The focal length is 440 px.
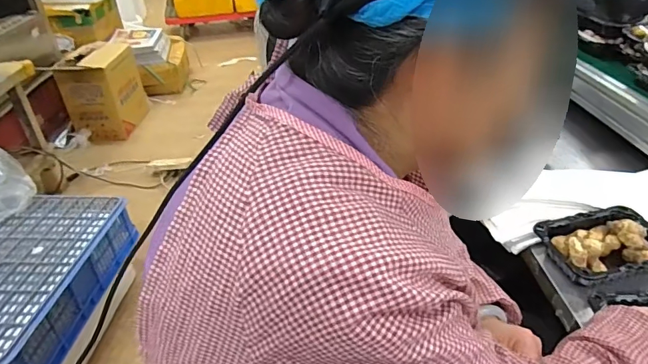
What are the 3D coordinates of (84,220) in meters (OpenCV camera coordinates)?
(-0.657, 0.104, 1.250)

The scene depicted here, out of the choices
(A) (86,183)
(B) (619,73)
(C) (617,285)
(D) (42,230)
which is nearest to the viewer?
(C) (617,285)

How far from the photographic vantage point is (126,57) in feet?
7.337

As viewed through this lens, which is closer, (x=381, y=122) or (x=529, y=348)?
(x=381, y=122)

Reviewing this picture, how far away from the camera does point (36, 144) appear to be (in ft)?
5.907

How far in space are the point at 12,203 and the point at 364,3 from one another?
148.7cm

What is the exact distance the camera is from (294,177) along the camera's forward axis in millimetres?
303

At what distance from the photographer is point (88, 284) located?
1150 millimetres

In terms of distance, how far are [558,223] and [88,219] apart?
3.839ft

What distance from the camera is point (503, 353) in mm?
361

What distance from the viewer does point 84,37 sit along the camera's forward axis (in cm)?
253.0

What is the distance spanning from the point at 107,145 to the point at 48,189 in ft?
1.340

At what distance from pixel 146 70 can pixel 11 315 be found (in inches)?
70.29

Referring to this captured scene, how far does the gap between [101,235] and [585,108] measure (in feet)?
4.213

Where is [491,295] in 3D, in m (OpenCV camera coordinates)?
(0.205, 0.138, 0.529)

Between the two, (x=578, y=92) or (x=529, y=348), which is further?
(x=578, y=92)

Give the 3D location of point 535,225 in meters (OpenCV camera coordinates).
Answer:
(0.344, 0.070, 0.694)

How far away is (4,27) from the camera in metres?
1.890

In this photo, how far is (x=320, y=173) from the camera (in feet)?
1.007

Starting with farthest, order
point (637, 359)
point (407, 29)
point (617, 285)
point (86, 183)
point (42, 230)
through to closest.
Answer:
point (86, 183) → point (42, 230) → point (617, 285) → point (637, 359) → point (407, 29)

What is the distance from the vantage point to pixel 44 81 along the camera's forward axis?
2.112 metres

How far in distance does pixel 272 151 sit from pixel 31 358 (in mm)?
961

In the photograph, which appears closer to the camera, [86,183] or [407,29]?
[407,29]
